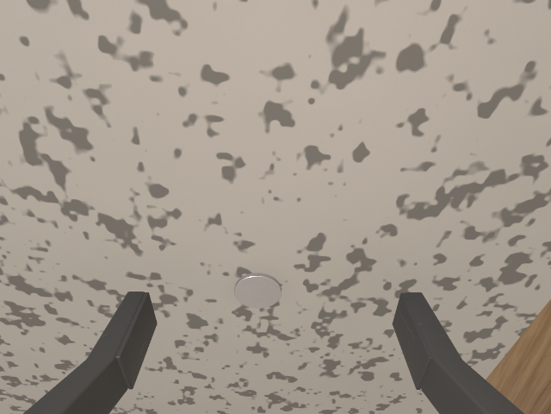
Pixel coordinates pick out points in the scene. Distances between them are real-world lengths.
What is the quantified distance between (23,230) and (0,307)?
0.170 feet

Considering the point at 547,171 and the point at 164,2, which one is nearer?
the point at 164,2

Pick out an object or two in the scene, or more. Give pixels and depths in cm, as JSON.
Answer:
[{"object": "coin", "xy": [257, 290], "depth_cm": 13.6}]

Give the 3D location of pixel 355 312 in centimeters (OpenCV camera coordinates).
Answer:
(3.5, 4.7, 14.7)

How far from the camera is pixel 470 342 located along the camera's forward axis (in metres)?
0.159

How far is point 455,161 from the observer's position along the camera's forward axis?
10.5 centimetres

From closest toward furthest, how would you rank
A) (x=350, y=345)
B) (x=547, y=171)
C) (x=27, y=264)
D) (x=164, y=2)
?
(x=164, y=2) → (x=547, y=171) → (x=27, y=264) → (x=350, y=345)

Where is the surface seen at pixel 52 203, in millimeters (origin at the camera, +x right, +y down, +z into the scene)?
(-78, -1, 115)

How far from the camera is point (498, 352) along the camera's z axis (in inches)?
6.41

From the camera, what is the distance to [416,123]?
0.322ft

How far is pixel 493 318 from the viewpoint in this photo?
14.8 cm

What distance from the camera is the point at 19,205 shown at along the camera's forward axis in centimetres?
11.6

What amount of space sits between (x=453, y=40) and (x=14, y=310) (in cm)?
19.6

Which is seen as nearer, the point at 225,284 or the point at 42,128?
the point at 42,128

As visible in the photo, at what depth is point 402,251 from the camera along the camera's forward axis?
0.414 feet

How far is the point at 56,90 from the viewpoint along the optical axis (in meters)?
0.093
